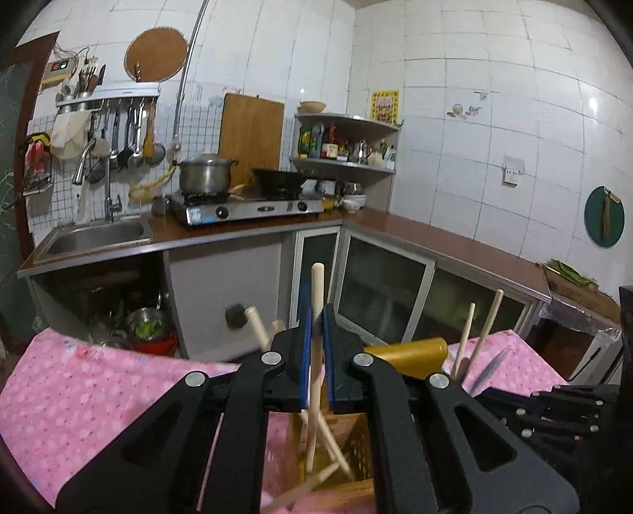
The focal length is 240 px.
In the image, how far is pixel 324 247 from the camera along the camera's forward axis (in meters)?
1.296

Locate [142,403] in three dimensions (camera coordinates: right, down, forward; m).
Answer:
(-0.220, 0.192, 0.205)

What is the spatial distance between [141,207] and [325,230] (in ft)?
3.281

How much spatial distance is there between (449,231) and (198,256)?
1.435 m

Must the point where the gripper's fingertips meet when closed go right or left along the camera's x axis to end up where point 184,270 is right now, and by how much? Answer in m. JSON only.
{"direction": "left", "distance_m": 0.511}

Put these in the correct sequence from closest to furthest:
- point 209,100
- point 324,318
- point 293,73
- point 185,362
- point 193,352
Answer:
point 324,318 < point 185,362 < point 193,352 < point 209,100 < point 293,73

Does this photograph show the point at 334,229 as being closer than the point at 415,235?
No

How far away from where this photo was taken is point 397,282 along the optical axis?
1154mm

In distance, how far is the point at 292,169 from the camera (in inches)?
65.97

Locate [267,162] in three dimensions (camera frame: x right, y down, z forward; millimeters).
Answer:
(-316, -584, 1493)

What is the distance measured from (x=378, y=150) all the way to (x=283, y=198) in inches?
32.35

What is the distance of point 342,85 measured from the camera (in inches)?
66.81

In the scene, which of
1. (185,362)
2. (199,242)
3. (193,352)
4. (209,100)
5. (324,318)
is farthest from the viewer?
(209,100)

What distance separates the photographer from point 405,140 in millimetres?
1518

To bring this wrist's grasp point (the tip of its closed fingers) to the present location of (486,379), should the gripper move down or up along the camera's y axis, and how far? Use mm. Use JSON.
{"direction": "down", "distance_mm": 188}

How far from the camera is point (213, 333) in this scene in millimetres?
1043

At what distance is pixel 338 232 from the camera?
1.327m

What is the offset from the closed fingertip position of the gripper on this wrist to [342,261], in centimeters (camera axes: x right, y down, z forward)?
(14.8, 1.8, 123.4)

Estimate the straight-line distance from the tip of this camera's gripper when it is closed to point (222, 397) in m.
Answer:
0.074

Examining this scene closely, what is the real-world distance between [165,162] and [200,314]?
81.8 centimetres

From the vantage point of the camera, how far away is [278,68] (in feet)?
4.231

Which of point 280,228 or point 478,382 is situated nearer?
point 478,382

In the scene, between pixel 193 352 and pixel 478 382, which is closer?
pixel 478 382

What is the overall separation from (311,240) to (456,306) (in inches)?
30.21

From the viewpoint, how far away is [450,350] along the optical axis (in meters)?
0.387

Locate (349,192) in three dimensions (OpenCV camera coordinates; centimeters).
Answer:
(23.9, -44.0, 174.7)

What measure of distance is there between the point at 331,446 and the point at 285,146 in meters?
1.692
